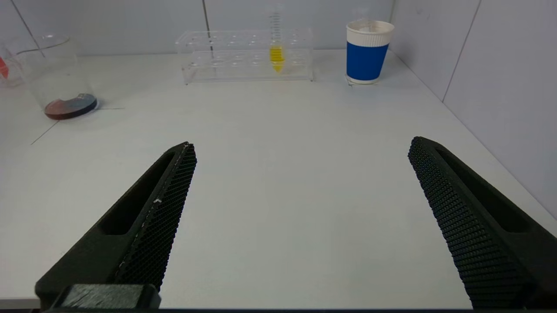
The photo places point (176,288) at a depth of 8.6 in.
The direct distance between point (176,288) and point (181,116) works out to 10.8 in.
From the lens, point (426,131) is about 15.1 in away.
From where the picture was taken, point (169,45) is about 25.6 in away.
